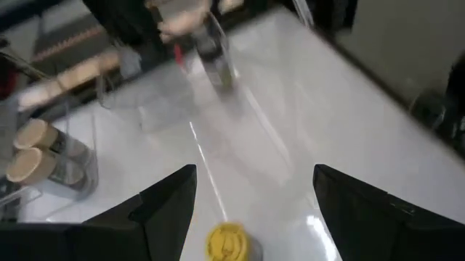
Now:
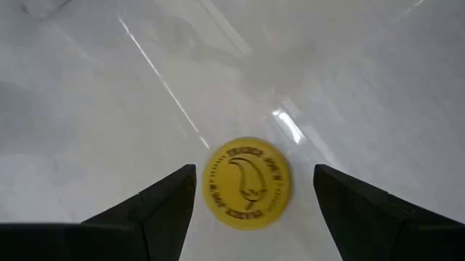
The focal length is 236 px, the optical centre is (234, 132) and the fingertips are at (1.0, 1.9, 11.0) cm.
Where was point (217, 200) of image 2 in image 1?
[209, 252]
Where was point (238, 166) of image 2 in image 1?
[224, 236]
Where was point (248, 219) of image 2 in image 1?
out of view
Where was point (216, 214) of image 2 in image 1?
[207, 260]
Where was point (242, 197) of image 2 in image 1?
[221, 252]
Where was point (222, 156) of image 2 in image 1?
[217, 229]
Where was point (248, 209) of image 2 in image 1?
[223, 260]
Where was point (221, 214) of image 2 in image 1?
[210, 260]
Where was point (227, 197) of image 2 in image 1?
[215, 251]
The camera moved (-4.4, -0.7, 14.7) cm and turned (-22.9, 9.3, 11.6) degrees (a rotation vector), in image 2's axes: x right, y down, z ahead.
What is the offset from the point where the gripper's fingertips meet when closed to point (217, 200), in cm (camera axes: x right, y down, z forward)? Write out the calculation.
Same point in image 1: (209, 252)
Lens distortion: small
Without the rotation = (209, 252) rotated by (22.9, -9.3, -11.6) degrees = (188, 156)
Disparity in y = 156 − 200 = -44 px
Pixels from centre = 156 − 132 = 24 px
Depth = (focal length × move down − pixels from centre × move ahead) ÷ disparity = (236 × (-0.7) − 24 × 14.7) ÷ (-44) = (-165.2 − 352.8) ÷ (-44) = -518 ÷ (-44) = 11.8 cm
Right of the camera = (x − centre x) × depth ÷ focal length = (217 − 234) × 11.8 ÷ 236 = -0.9 cm
Down from the camera = (y − centre y) × depth ÷ focal length = (200 − 132) × 11.8 ÷ 236 = 3.4 cm
Offset = (right, down, depth) − fingertips = (-0.9, 3.4, 11.8) − (1.0, 1.9, 11.0) = (-1.9, 1.5, 0.8) cm
Is that point where the fingertips would close? maybe
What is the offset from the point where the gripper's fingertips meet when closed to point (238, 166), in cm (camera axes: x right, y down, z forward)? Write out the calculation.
Same point in image 1: (224, 236)
Lens distortion: small
Without the rotation = (224, 236) rotated by (22.9, -9.3, -11.6) degrees = (198, 140)
Disparity in x = 198 − 238 = -40 px
Pixels from centre = 198 − 234 = -36 px
Depth = (focal length × move right − pixels from centre × move ahead) ÷ disparity = (236 × (-4.4) − (-36) × 14.7) ÷ (-40) = (-1038.4 − (-529.2)) ÷ (-40) = -509.2 ÷ (-40) = 12.7 cm
Right of the camera = (x − centre x) × depth ÷ focal length = (238 − 234) × 12.7 ÷ 236 = 0.2 cm
Down from the camera = (y − centre y) × depth ÷ focal length = (166 − 132) × 12.7 ÷ 236 = 1.8 cm
Offset = (right, down, depth) − fingertips = (0.2, 1.8, 12.7) − (1.0, 1.9, 11.0) = (-0.8, -0.1, 1.7) cm
Is that point where the fingertips would close? no
